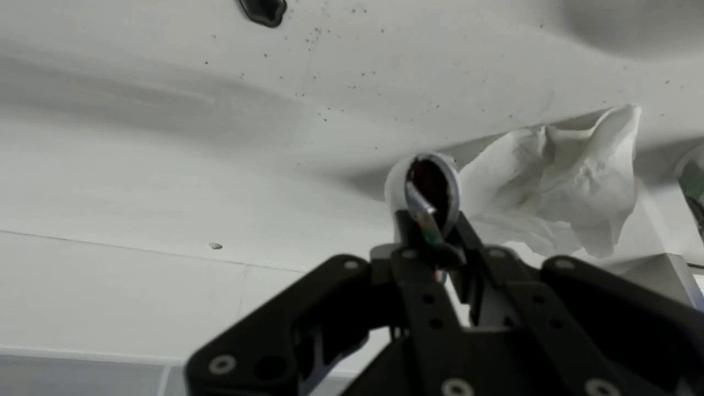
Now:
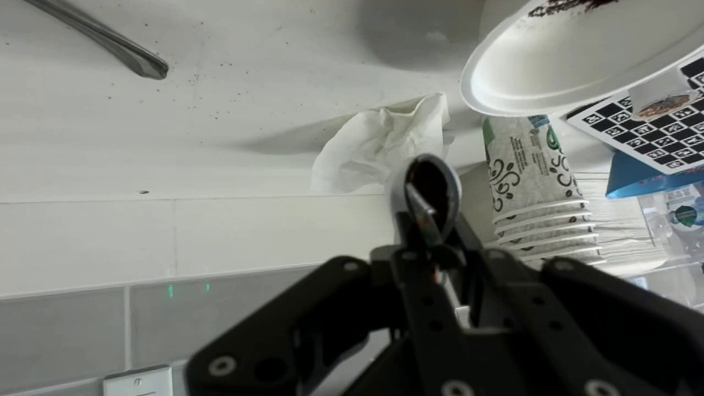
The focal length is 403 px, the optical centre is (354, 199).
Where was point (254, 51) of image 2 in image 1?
out of view
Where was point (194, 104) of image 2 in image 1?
[304, 89]
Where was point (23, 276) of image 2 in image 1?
[52, 328]
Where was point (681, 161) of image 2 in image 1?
out of view
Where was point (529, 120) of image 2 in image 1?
out of view
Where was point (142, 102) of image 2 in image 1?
[243, 76]
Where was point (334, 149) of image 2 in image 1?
[470, 182]
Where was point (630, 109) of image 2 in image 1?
out of view
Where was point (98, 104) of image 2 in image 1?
[191, 74]
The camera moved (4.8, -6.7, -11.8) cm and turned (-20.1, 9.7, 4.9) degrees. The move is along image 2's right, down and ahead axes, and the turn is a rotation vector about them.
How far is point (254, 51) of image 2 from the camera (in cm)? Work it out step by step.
Match in image 1: out of view, so can't triangulate
Depth ~ 26.6 cm
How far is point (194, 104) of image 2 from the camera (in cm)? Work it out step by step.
Match in image 1: (304, 89)
Lens distortion: small
With the camera's turn undone = (304, 89) rotated by (20.1, -9.7, -4.9) degrees = (197, -87)
Disparity in y = -87 - 104 = -191 px
Pixels from centre = -87 - 199 = -286 px
Depth = (focal length * move down - pixels from centre * move ahead) / disparity = (403 * (-6.7) - (-286) * (-11.8)) / (-191) = (-2700.1 - 3374.8) / (-191) = -6074.9 / (-191) = 31.8 cm
